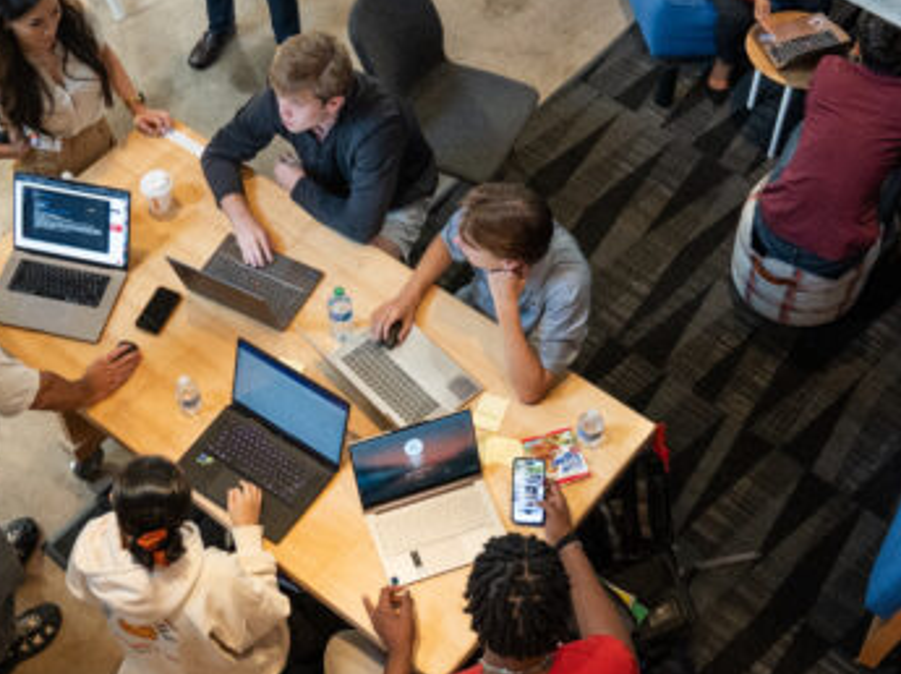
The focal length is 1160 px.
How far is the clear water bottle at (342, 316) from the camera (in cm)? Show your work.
Edges: (337, 286), (343, 340)
Physical size across the line of sight ≈ 16.1 cm
Size in pixels = √((343 − 337)² + (340 − 286)²) = 54 px
Distance from the camera = focal length × physical size / size in pixels = 1160 × 16.1 / 54 = 345.9 cm
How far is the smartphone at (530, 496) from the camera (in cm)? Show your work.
Edges: (530, 456), (527, 527)
Physical size across the line of sight ≈ 18.8 cm
Size in pixels = √((530 − 527)² + (527 − 456)²) = 71 px
Distance from the camera = focal length × physical size / size in pixels = 1160 × 18.8 / 71 = 307.2 cm
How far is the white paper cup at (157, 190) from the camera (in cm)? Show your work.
Edges: (155, 168), (160, 218)
Physical size across the line of sight ≈ 15.8 cm
Size in pixels = √((160 − 155)² + (218 − 168)²) = 50 px
Distance from the camera = focal length × physical size / size in pixels = 1160 × 15.8 / 50 = 366.6 cm
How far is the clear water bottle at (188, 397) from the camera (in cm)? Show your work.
Edges: (183, 374), (192, 414)
Physical size across the line of sight ≈ 11.6 cm
Size in pixels = √((192 − 183)² + (414 − 374)²) = 41 px
Distance from the camera = focal length × physical size / size in pixels = 1160 × 11.6 / 41 = 328.2 cm
